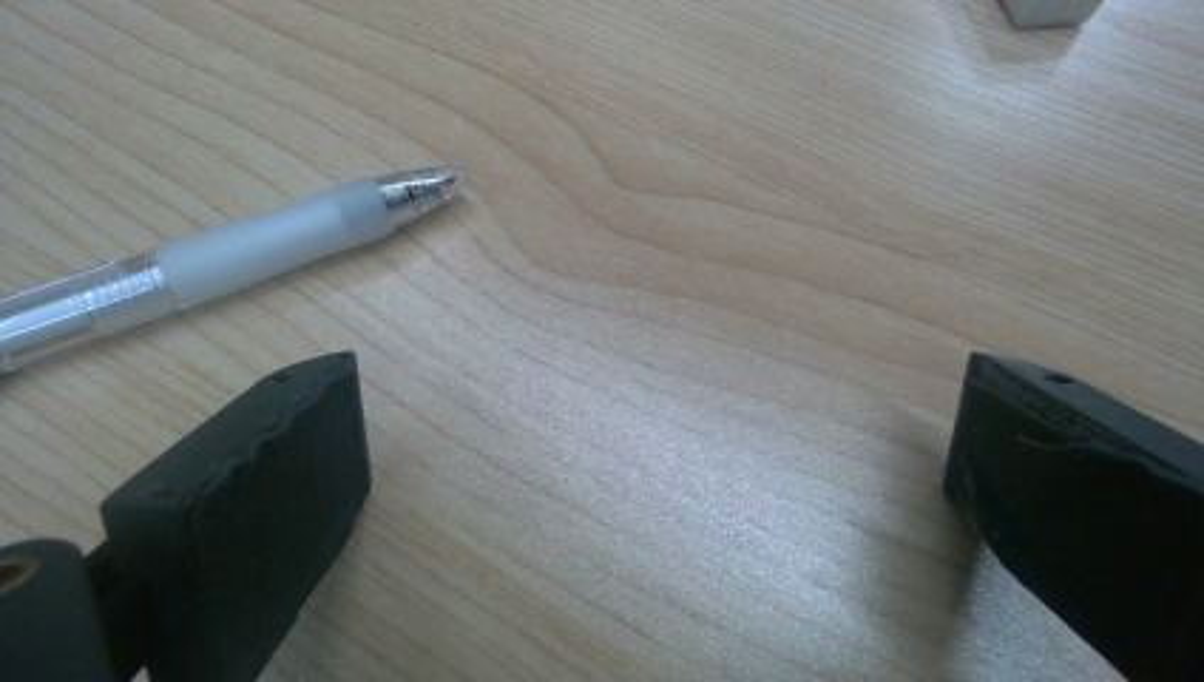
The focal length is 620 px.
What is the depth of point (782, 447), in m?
0.100
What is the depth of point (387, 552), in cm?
9.3
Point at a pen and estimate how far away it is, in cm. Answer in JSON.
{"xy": [106, 299], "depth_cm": 10.4}
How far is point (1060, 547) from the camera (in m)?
0.070
